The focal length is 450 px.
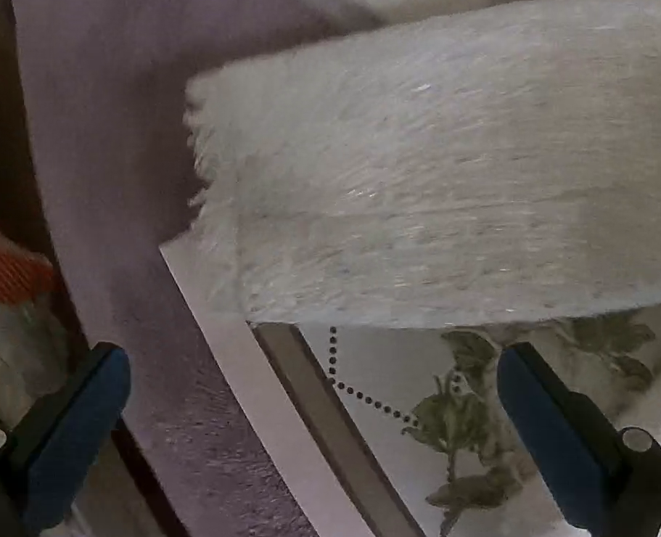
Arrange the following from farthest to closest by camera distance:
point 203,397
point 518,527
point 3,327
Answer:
1. point 3,327
2. point 203,397
3. point 518,527

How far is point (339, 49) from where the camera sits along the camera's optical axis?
0.680ft

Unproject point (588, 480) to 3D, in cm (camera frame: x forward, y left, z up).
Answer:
(6.8, -4.8, -4.1)

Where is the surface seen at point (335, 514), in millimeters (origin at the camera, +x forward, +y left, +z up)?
(190, -3, -116)

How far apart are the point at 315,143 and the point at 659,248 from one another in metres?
0.168

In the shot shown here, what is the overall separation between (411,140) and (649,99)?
12.6 cm

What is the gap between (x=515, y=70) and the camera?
0.624 ft

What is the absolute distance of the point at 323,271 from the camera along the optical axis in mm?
200

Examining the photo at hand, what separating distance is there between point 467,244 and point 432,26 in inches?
4.43

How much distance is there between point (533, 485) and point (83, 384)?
0.179m

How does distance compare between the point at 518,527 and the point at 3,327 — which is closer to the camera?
the point at 518,527

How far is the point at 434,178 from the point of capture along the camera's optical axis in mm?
195

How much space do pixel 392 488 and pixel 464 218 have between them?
12.4 cm

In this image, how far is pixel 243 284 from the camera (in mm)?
211

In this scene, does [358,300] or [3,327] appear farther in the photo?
[3,327]

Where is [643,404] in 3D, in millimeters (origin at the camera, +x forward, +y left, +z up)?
(159, -138, -64)

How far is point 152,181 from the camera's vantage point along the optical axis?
23.6 cm

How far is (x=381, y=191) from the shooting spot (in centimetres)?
19.9

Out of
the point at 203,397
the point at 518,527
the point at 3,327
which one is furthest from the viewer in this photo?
the point at 3,327

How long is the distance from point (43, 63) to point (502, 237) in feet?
1.143

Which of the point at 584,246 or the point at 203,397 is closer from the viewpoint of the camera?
the point at 584,246

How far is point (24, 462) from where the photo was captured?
62mm

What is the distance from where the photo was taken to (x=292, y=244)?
8.09 inches
